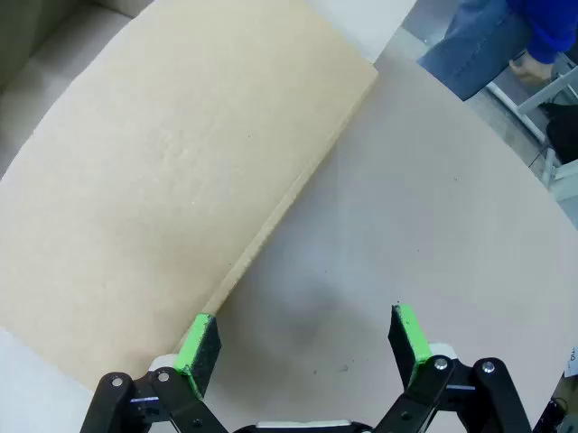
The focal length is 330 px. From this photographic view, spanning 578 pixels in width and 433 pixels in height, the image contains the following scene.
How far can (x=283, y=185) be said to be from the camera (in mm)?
161

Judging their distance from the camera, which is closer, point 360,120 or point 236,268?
point 236,268

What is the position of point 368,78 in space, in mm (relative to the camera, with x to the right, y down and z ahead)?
(47, -87, 178)

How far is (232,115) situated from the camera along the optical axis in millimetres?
149

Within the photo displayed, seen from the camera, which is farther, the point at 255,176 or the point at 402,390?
the point at 402,390

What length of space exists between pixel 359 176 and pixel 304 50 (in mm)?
146

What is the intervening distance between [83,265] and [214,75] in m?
0.11

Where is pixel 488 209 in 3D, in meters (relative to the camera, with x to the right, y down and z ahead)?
(0.209, -0.016, 0.301)

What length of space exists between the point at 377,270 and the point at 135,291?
202mm

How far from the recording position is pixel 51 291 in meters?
0.12

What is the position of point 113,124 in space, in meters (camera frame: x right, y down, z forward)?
(-0.080, -0.046, 0.128)

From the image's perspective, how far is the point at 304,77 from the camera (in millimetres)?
162

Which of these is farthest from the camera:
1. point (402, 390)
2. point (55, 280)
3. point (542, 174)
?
point (542, 174)

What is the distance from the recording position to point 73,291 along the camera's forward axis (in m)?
0.12

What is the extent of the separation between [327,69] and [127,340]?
174 mm

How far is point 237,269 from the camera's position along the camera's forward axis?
0.15m

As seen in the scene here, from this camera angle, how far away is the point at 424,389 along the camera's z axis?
3.26 inches

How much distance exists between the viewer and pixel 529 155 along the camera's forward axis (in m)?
1.37

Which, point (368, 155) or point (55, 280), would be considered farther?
point (368, 155)

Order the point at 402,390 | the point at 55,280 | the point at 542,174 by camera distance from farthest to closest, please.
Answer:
the point at 542,174
the point at 402,390
the point at 55,280

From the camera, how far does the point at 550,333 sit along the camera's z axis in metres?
0.29

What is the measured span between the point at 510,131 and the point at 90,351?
1.85m

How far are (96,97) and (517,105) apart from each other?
77.45 inches
